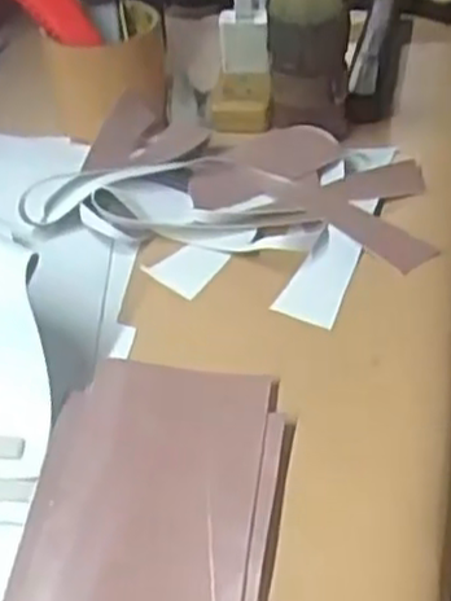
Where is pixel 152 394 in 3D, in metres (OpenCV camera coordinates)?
(-0.035, 0.046, 0.425)

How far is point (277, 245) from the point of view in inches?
19.15

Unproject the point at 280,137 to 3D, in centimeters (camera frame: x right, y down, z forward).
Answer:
(3.6, -10.5, 56.2)

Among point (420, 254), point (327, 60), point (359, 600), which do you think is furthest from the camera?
point (327, 60)

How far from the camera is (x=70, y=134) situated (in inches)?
25.21

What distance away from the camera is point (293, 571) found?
1.148ft

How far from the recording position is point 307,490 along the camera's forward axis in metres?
0.39

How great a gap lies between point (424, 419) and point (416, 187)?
0.19 meters

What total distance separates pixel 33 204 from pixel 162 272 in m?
0.09

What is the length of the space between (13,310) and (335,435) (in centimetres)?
16.7

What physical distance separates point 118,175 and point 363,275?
164 millimetres

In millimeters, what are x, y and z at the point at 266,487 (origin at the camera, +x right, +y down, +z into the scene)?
(18, 82, 375)

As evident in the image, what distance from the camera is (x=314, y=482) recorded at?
1.275ft

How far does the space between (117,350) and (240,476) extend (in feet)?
0.33

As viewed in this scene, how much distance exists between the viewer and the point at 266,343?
44.9 cm

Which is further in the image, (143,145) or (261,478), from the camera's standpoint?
(143,145)

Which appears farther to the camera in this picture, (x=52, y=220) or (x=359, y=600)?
(x=52, y=220)

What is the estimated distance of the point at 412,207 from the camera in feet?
1.73

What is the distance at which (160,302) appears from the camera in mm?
481

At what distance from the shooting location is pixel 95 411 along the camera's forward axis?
16.47 inches

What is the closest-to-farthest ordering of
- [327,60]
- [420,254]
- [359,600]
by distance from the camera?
[359,600] < [420,254] < [327,60]

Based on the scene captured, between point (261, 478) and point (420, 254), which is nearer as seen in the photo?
point (261, 478)

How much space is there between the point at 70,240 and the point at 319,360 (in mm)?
173
